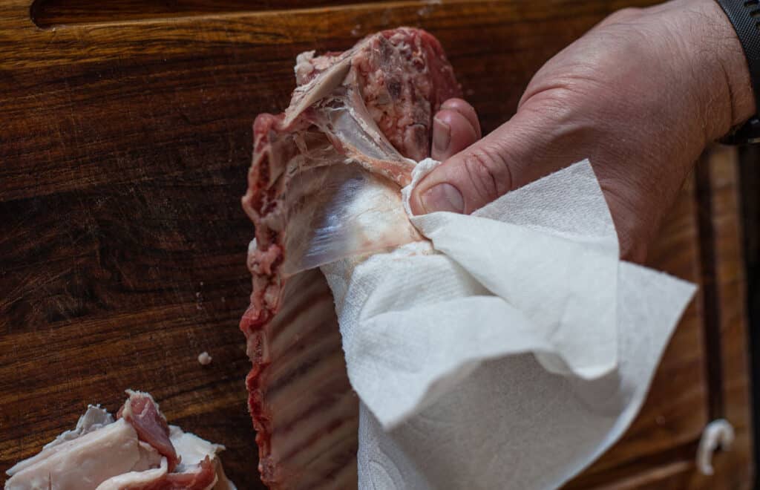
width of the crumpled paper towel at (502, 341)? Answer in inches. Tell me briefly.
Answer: About 5.6 inches.
